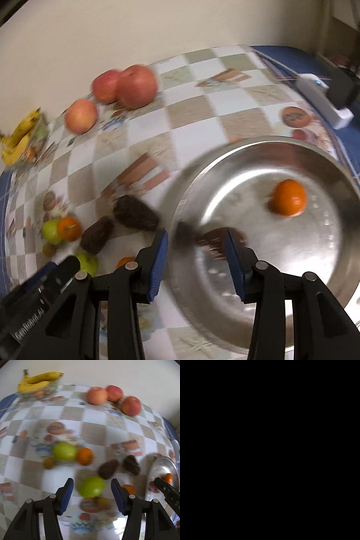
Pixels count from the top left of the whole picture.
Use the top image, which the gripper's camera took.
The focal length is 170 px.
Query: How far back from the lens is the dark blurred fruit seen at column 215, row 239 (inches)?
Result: 5.7 inches
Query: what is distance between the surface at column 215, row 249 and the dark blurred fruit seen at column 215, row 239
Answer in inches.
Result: 0.4 inches
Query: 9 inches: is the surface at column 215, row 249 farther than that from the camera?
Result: No
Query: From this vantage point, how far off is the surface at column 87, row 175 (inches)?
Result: 9.5 inches
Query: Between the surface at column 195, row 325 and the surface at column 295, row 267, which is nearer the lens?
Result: The surface at column 195, row 325
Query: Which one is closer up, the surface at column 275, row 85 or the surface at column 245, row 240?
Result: The surface at column 245, row 240
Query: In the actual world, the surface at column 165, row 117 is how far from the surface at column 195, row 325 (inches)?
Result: 10.2 inches
